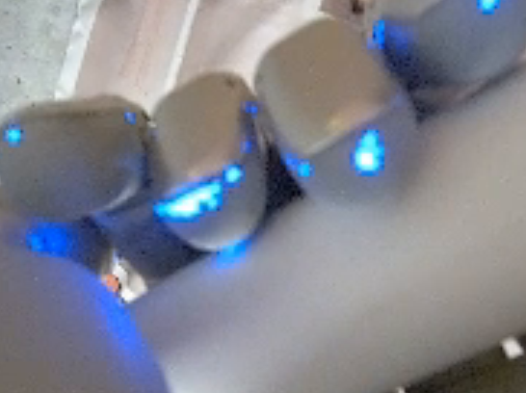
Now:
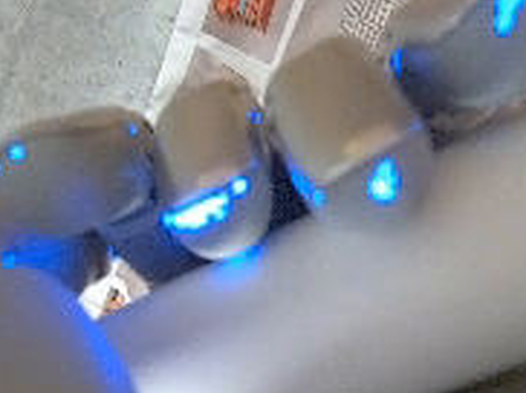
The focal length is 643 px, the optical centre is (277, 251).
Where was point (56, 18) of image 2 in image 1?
out of view
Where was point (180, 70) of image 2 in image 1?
out of view
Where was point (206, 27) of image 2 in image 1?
out of view
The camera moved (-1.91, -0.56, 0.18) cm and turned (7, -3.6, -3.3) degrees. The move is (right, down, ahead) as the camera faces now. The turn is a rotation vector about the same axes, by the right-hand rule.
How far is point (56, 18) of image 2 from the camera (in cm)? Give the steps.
In image 1: out of view, so can't triangulate
Estimated depth ≈ 83.9 cm
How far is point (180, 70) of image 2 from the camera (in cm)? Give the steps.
In image 1: out of view, so can't triangulate
Estimated depth ≈ 89.5 cm
